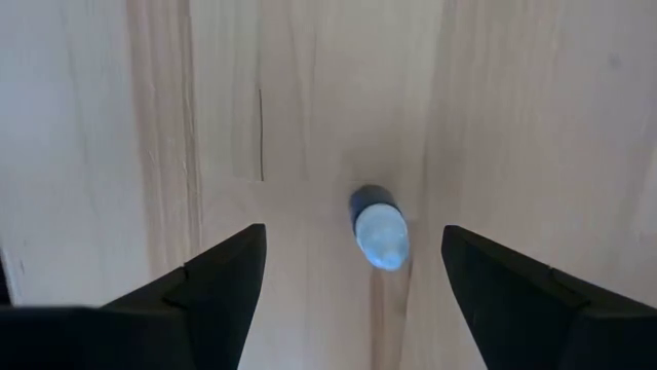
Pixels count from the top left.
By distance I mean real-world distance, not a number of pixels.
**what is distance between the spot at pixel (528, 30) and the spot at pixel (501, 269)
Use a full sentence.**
The vector from the spot at pixel (528, 30) to the spot at pixel (501, 269) has a length of 98 millimetres.

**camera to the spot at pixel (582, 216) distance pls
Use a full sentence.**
The camera's distance to the spot at pixel (582, 216) comes out to 144 millimetres.

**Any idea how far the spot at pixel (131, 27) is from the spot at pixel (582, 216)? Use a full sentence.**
distance from the spot at pixel (131, 27) to the spot at pixel (582, 216) is roughly 200 millimetres

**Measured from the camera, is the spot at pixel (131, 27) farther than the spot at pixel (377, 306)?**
no

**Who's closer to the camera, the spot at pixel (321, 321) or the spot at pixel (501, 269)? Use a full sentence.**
For the spot at pixel (321, 321) versus the spot at pixel (501, 269), closer to the camera is the spot at pixel (501, 269).

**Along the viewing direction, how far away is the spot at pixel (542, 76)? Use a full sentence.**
Seen from the camera, the spot at pixel (542, 76) lies at a depth of 129 millimetres.

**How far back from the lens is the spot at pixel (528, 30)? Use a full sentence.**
From where the picture was taken, the spot at pixel (528, 30) is about 124 millimetres away.

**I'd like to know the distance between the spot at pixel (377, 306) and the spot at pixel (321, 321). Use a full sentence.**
distance from the spot at pixel (377, 306) to the spot at pixel (321, 321) is roughly 27 millimetres

